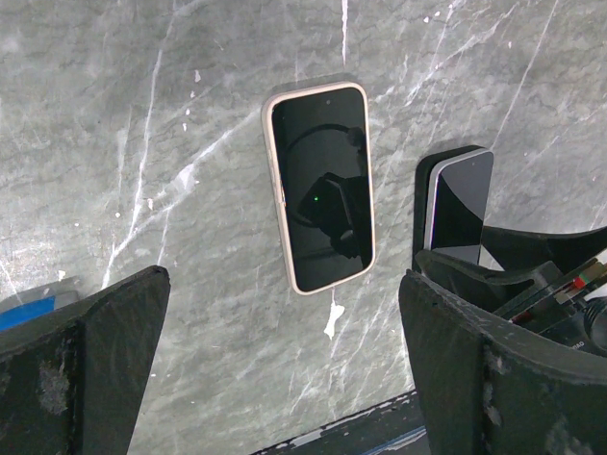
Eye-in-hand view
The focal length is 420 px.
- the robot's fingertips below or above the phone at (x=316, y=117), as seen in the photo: below
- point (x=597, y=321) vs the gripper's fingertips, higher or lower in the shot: lower
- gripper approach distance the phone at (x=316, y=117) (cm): 15
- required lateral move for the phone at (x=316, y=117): right
